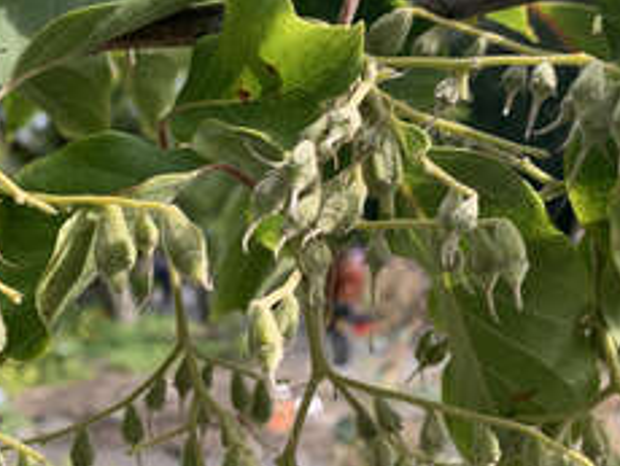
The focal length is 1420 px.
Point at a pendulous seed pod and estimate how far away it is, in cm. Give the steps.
Pixel: (66, 268)
Edges: (44, 321), (84, 214)
Size in the image = √((84 − 44)² + (321 − 214)²) = 114 px
True size ≈ 2.3 cm
Distance from the camera = focal length × true size ÷ size in the image = 1420 × 2.3 ÷ 114 = 28.6 cm
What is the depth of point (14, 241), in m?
0.32
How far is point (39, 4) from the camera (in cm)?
31.5
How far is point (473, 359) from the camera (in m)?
0.34
